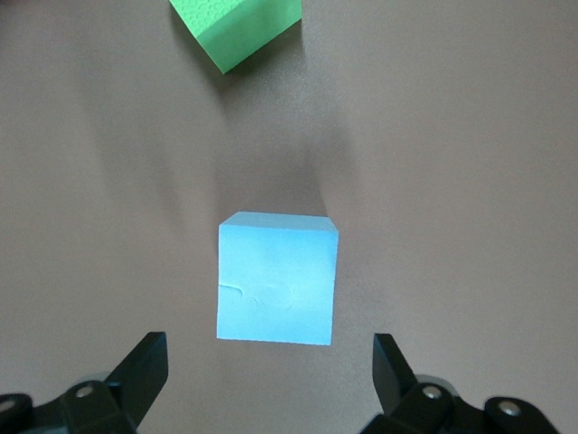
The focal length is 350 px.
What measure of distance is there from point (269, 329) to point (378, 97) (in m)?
0.155

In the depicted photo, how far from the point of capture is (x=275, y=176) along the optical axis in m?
0.229

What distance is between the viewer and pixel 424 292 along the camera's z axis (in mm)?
238

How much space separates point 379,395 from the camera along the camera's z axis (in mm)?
138

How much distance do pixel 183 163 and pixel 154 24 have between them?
87 mm

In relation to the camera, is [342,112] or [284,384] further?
[284,384]

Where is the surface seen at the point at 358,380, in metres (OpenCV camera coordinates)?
(0.047, 0.112, 0.245)

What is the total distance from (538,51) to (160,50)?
236 mm

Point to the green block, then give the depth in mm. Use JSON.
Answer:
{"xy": [237, 29], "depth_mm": 176}

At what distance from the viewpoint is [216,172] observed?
22.9cm

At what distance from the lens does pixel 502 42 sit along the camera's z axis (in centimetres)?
21.5

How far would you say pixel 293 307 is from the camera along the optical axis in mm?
179

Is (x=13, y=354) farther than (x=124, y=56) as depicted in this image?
Yes

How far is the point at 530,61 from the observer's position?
0.216 m

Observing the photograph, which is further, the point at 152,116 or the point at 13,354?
the point at 13,354

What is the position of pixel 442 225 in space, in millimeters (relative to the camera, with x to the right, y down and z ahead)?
(100, 3, 231)

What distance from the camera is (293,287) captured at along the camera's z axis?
0.582ft

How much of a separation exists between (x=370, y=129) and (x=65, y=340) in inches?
10.08
